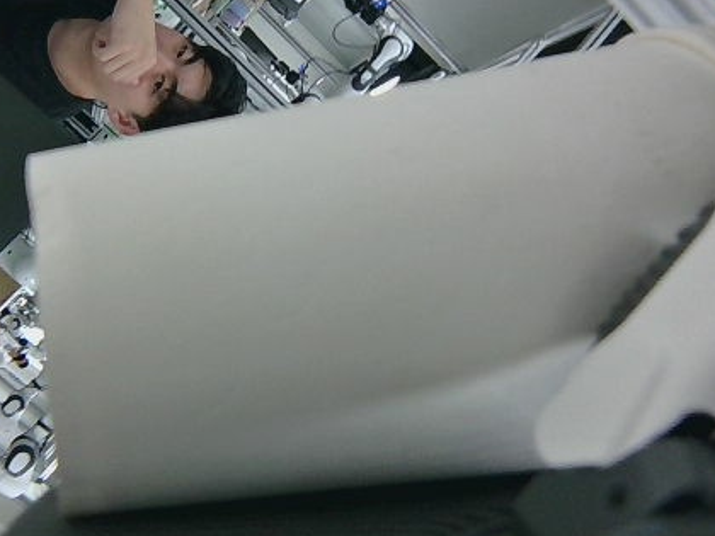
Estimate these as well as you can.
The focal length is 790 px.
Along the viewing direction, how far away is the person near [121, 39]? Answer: 1089 millimetres
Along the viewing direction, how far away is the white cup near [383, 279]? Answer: 96 millimetres
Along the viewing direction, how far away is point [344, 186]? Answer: 99 millimetres
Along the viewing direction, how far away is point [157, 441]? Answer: 95 millimetres
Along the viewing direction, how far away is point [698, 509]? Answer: 77 millimetres
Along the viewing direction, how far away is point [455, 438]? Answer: 99 millimetres
